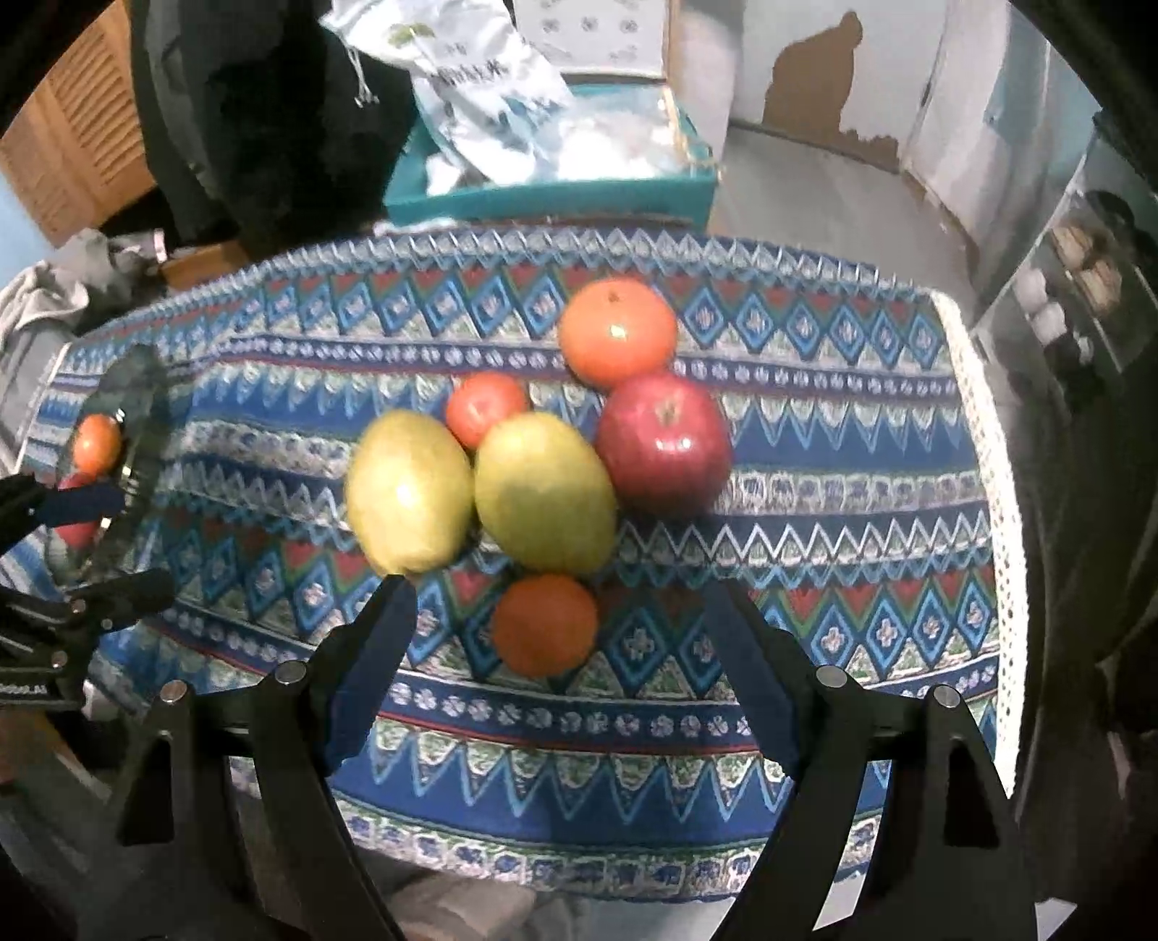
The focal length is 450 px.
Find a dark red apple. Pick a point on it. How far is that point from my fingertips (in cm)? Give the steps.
Where the fingertips would meet: at (563, 591), depth ~ 12.9 cm
Dark red apple: at (661, 436), depth ~ 19.4 cm
Forward = object depth - fingertip depth = 19.4 - 12.9 = 6.5 cm
Right of the fingertips ~ 4.3 cm
Down from the fingertips ~ -5.1 cm
Total distance = sqrt(forward**2 + right**2 + down**2) = sqrt(6.5**2 + 4.3**2 + (-5.1)**2) = 9.3 cm
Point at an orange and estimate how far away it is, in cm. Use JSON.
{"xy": [616, 328], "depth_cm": 21.9}
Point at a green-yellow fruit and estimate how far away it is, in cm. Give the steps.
Location: (544, 494)
Opposite edges: (545, 413), (545, 571)
Apparent size = 571 - 413 = 158 px
Actual size ~ 7.0 cm
Distance from the camera = focal length * actual size / apparent size = 450 * 7.0 / 158 = 19.9 cm
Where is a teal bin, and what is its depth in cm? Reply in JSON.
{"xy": [681, 197], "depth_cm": 38.2}
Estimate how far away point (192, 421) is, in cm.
25.5
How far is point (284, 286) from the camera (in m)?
0.297
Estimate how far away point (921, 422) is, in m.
0.227
